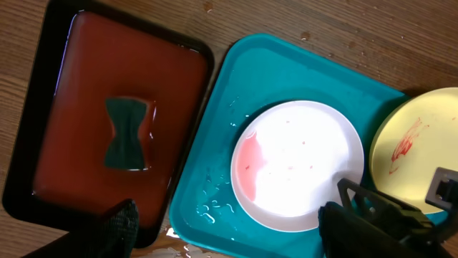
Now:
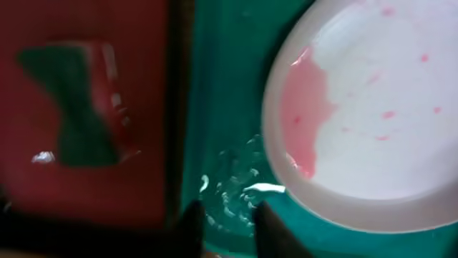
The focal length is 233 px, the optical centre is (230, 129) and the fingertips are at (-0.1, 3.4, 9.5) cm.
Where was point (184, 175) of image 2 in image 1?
[178, 185]
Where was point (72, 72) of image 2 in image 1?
[138, 114]
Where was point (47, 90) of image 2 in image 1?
[116, 121]
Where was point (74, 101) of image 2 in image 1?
[131, 131]
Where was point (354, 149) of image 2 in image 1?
[274, 185]
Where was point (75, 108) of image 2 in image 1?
[129, 135]
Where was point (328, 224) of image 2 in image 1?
[259, 225]
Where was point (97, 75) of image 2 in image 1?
[146, 119]
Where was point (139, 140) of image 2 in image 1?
[155, 160]
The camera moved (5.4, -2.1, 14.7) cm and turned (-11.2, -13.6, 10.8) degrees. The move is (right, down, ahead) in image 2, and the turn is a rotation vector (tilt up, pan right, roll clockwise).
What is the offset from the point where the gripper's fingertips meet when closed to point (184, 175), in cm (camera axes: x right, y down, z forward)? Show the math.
In image 1: (178, 185)
Lens distortion: small
With the camera's turn undone = (178, 185) rotated by (11.2, 13.6, -10.8) degrees = (241, 141)
Parallax in x = 241 - 184 = 57 px
Pixels from centre = 241 - 230 = 11 px
Depth = (focal length * move right - pixels from centre * move ahead) / parallax = (233 * 5.4 - 11 * 14.7) / 57 = (1258.2 - 161.7) / 57 = 1096.5 / 57 = 19.2 cm
Right of the camera = (x - centre x) * depth / focal length = (184 - 230) * 19.2 / 233 = -3.8 cm
Down from the camera = (y - centre y) * depth / focal length = (175 - 129) * 19.2 / 233 = 3.8 cm
Offset = (right, down, depth) - fingertips = (-3.8, 3.8, 19.2) - (-0.1, 3.4, 9.5) = (-3.7, 0.4, 9.7) cm
Between the fingers? no
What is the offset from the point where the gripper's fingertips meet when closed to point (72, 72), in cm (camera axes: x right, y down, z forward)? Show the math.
In image 1: (138, 114)
Lens distortion: small
With the camera's turn undone = (138, 114) rotated by (11.2, 13.6, -10.8) degrees = (191, 82)
Parallax in x = 191 - 72 = 119 px
Pixels from centre = 191 - 230 = -39 px
Depth = (focal length * move right - pixels from centre * move ahead) / parallax = (233 * 5.4 - (-39) * 14.7) / 119 = (1258.2 - (-573.3)) / 119 = 1831.5 / 119 = 15.4 cm
Right of the camera = (x - centre x) * depth / focal length = (72 - 230) * 15.4 / 233 = -10.4 cm
Down from the camera = (y - centre y) * depth / focal length = (72 - 129) * 15.4 / 233 = -3.8 cm
Offset = (right, down, depth) - fingertips = (-10.4, -3.8, 15.4) - (-0.1, 3.4, 9.5) = (-10.3, -7.2, 5.9) cm
Between the fingers? no
